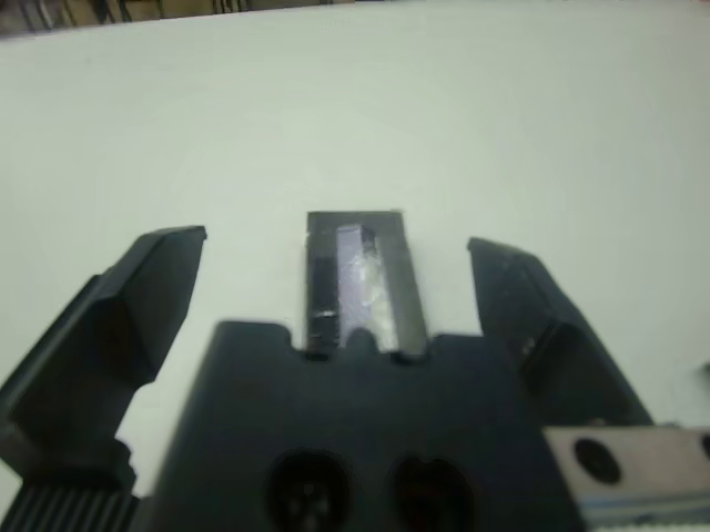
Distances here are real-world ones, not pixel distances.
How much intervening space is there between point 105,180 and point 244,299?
0.143 meters

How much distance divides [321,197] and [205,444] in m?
0.197

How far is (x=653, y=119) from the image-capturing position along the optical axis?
33.4 centimetres

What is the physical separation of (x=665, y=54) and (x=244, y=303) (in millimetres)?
729

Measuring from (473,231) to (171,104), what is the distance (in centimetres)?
27.0

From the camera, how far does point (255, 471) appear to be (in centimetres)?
3.9

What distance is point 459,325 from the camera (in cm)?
17.1

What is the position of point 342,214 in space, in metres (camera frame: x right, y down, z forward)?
(0.004, -0.029, 0.180)

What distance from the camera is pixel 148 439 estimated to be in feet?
0.440

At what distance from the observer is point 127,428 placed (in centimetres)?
13.7

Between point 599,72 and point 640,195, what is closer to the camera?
point 640,195

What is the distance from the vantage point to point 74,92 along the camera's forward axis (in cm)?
28.7

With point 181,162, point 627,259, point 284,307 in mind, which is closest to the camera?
point 284,307

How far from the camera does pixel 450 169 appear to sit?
25.1 centimetres

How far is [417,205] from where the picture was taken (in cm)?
22.5

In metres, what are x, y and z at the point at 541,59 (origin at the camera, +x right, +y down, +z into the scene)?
(0.262, -0.264, 0.410)

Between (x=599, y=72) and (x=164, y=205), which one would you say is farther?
(x=599, y=72)

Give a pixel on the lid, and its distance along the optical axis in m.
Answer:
(362, 277), 0.155 m
